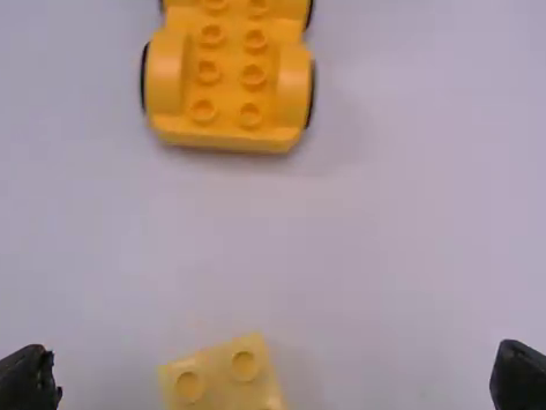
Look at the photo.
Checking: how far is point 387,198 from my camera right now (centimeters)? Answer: 17.3 cm
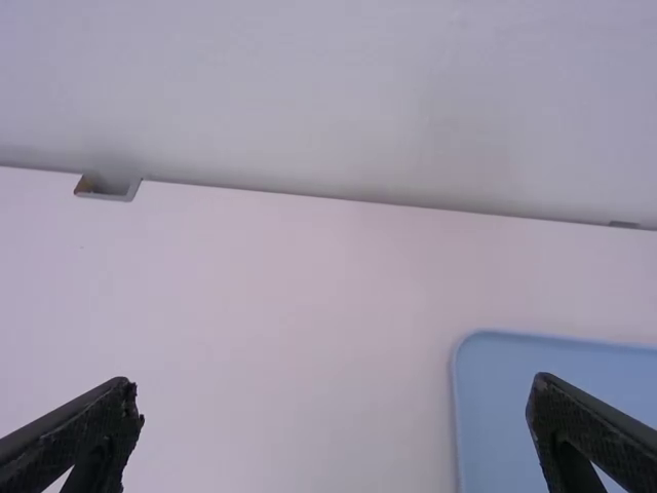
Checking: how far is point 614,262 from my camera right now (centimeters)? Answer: 41.4 cm
